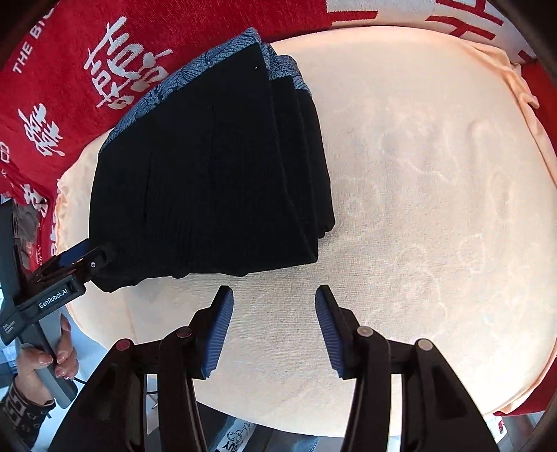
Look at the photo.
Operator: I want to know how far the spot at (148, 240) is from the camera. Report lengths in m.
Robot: Close to 0.154 m.
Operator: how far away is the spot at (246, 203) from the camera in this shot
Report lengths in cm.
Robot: 12.4 cm, roughly.
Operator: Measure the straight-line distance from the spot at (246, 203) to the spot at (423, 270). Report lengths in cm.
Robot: About 13.8 cm apart.
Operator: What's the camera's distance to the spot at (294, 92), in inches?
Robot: About 5.0 in.
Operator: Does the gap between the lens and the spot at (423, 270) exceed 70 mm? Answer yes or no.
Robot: Yes
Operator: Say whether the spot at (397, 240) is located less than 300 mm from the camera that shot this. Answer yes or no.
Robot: Yes
